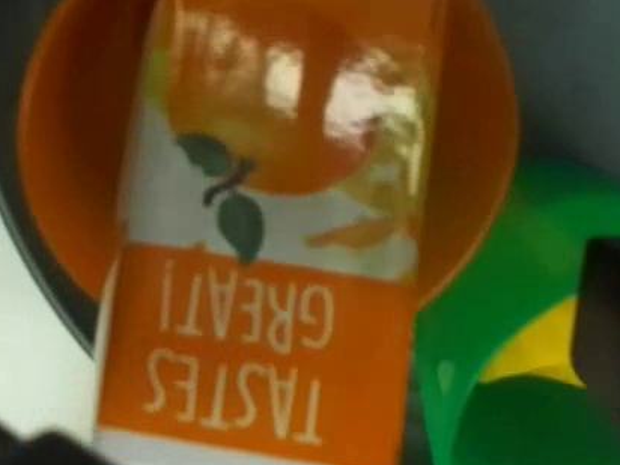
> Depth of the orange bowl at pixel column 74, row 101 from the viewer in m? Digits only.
0.180
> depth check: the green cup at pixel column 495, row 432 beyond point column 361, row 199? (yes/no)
yes
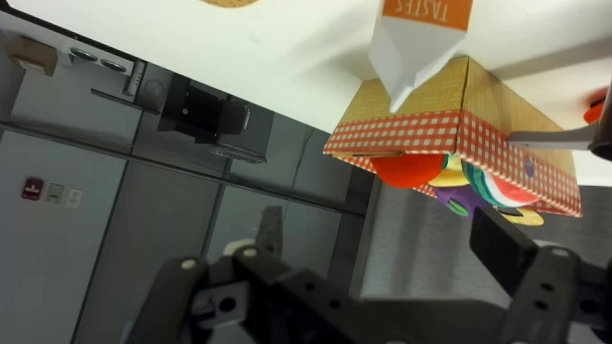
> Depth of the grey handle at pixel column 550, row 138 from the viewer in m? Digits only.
0.262
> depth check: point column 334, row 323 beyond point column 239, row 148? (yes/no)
no
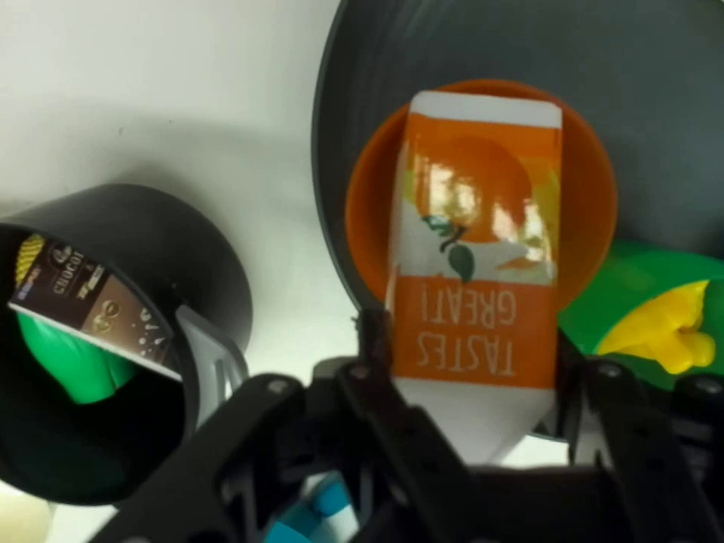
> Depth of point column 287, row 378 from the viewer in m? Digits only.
0.121
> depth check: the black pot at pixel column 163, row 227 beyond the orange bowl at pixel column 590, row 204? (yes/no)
yes
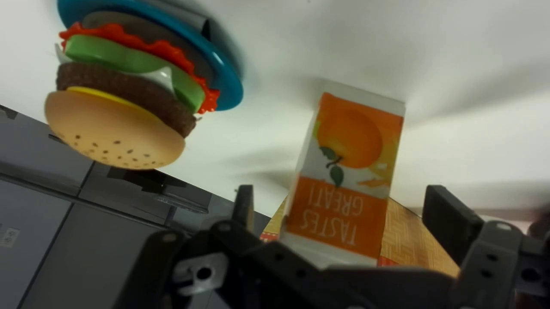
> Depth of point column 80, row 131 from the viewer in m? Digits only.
0.133
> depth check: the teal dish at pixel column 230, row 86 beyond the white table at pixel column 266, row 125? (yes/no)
no
